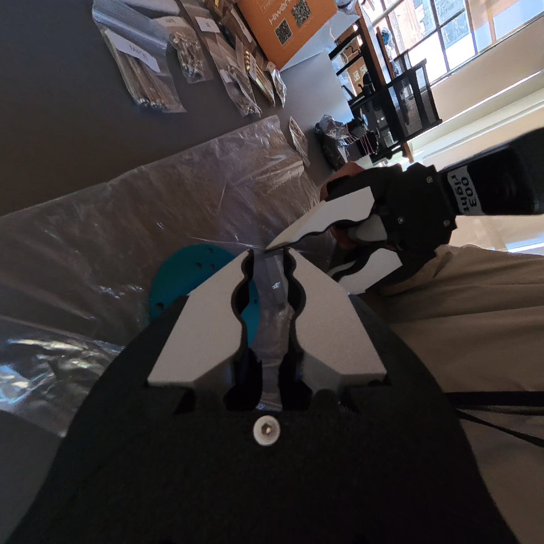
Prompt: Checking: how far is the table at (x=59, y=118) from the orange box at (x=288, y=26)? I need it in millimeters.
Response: 276 mm.

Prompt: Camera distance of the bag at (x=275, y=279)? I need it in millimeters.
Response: 200 mm.

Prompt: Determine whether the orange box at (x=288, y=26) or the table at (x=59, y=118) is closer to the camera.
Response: The table.

